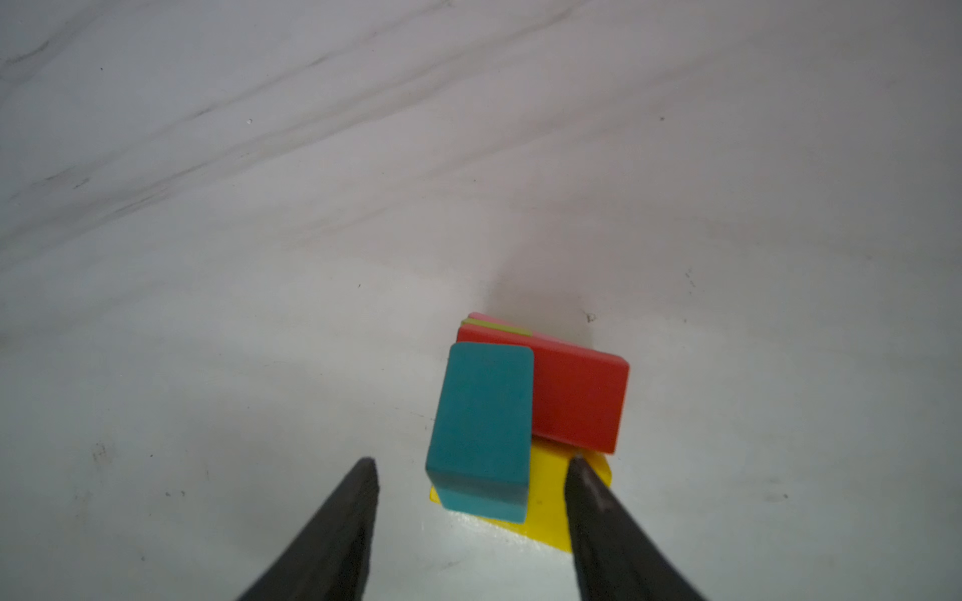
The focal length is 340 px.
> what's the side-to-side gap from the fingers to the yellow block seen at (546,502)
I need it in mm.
right by 28 mm
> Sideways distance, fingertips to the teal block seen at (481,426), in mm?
right by 5 mm
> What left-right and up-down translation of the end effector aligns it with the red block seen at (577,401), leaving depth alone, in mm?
right by 39 mm and up by 2 mm
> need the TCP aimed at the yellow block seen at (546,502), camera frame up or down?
down
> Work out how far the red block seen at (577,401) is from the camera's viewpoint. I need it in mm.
approximately 116 mm
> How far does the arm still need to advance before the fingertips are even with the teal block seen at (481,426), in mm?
approximately 8 mm
